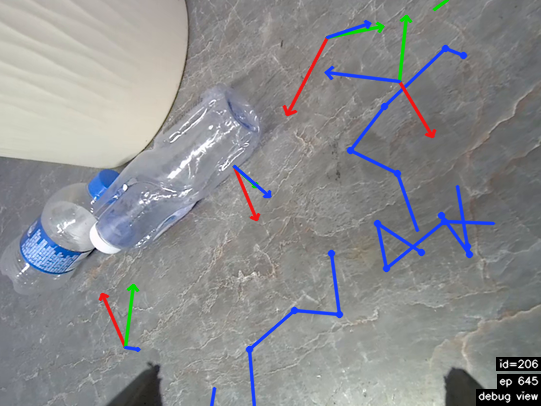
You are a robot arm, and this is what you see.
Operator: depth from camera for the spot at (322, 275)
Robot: ~22.7cm
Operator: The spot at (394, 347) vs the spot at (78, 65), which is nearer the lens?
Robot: The spot at (394, 347)
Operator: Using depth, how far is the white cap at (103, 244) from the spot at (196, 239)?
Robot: ~8.3cm
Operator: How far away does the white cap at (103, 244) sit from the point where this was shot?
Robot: ~31.0cm
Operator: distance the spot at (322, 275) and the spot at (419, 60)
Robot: ~14.7cm
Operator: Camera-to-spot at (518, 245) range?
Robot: ~16.4cm
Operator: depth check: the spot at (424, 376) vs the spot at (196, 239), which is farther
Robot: The spot at (196, 239)
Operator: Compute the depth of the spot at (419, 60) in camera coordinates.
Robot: ~20.2cm
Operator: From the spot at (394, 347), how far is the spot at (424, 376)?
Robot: ~2.1cm
